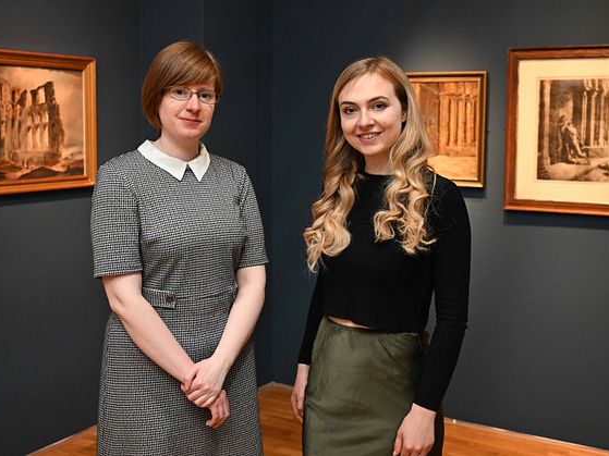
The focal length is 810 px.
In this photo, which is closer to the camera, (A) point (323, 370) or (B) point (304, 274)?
(A) point (323, 370)

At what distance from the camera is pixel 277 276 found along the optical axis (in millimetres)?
4915

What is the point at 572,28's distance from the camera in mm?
3855

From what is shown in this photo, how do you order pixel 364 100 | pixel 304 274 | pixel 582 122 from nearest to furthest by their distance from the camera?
pixel 364 100 → pixel 582 122 → pixel 304 274

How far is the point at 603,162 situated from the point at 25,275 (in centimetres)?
279

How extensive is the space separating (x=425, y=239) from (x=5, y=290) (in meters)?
2.41

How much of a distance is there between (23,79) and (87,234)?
0.83 meters

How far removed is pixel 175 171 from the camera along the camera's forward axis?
2.27 metres

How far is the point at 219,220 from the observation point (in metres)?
2.29

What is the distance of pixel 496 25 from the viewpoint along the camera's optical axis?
13.3 ft

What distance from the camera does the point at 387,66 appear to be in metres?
2.03

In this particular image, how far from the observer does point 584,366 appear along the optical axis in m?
3.99

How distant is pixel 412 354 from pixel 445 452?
6.93 ft

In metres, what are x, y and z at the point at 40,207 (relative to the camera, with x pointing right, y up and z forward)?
(-1.25, 0.10, 3.85)

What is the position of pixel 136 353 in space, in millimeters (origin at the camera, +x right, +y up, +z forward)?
(-463, -346, 2237)

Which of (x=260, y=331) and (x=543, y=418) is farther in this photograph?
(x=260, y=331)

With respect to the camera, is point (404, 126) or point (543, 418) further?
point (543, 418)

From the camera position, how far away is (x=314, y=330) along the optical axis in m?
2.26

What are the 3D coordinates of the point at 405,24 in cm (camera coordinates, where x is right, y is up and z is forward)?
(54, 109, 430)

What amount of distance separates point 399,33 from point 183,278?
2543 millimetres

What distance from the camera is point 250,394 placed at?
2422 mm

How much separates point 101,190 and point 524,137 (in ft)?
8.19

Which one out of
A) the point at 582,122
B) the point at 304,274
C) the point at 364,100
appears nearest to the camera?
the point at 364,100
